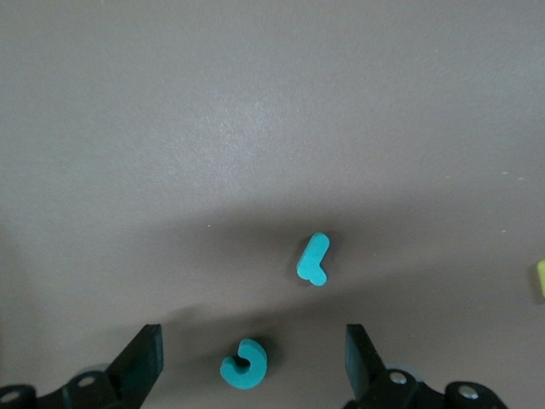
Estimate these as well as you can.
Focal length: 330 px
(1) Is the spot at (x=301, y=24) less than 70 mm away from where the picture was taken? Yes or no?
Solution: no
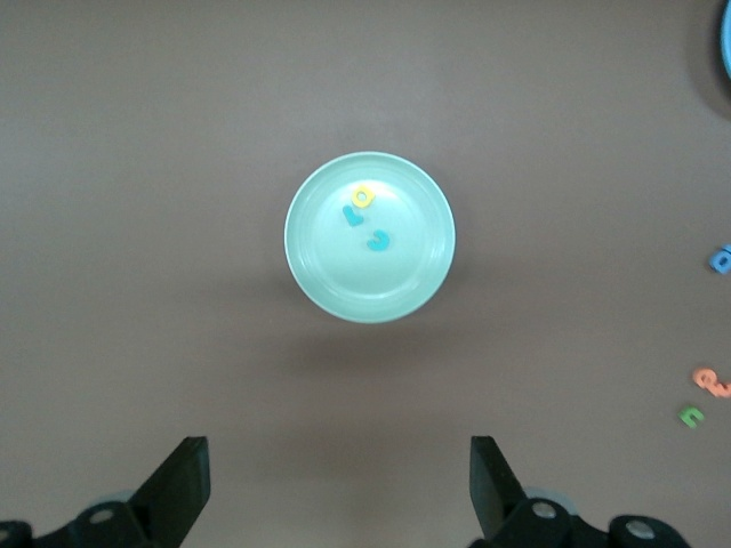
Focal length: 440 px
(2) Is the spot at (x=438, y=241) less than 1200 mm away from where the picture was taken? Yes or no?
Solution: yes
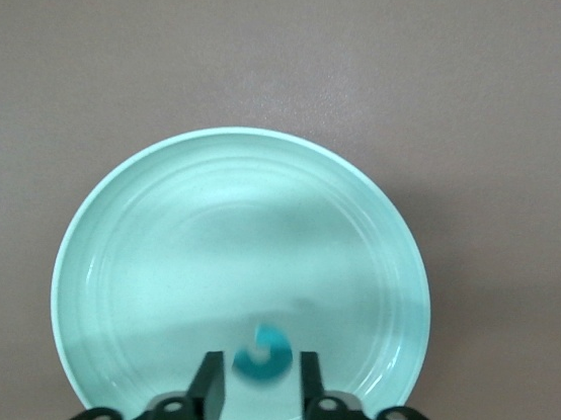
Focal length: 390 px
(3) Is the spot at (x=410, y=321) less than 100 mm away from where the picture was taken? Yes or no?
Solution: no
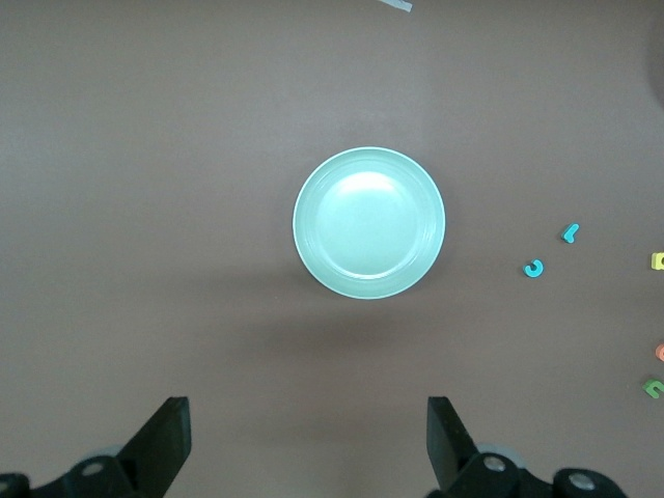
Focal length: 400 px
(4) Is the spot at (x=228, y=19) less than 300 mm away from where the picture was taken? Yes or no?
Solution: no
